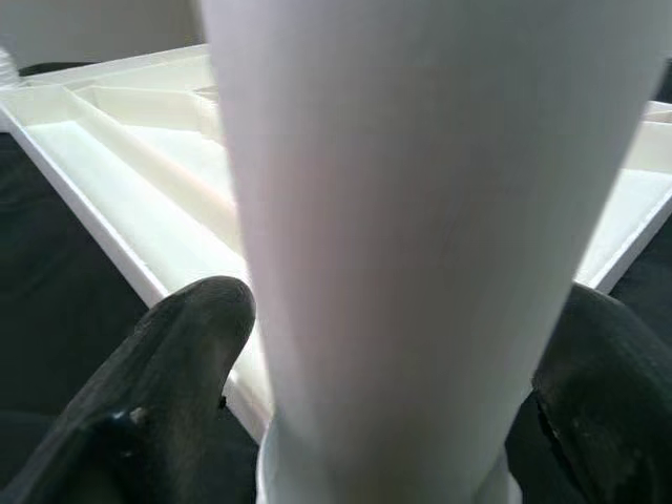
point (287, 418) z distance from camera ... 71 mm
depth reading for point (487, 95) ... 42 mm
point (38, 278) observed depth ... 209 mm
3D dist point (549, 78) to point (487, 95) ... 9 mm
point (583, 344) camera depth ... 70 mm
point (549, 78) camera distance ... 46 mm
